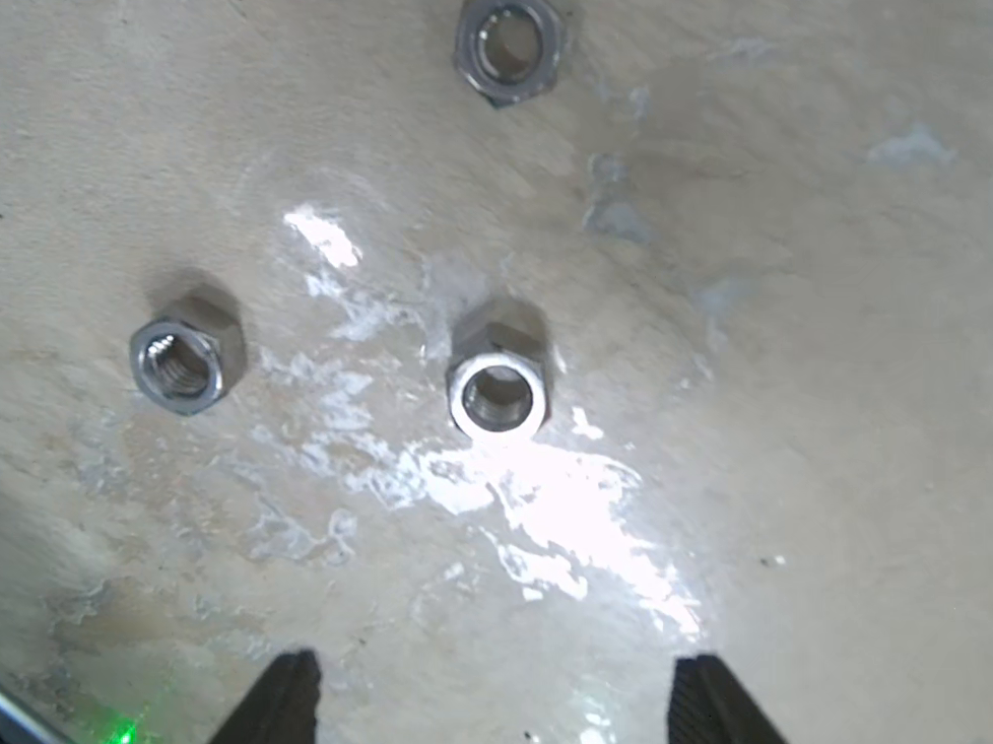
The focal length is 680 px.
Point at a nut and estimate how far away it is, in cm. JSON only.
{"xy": [509, 21], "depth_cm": 10.8}
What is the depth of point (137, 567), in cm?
15.4
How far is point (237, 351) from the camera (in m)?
0.130
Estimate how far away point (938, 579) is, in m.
0.135
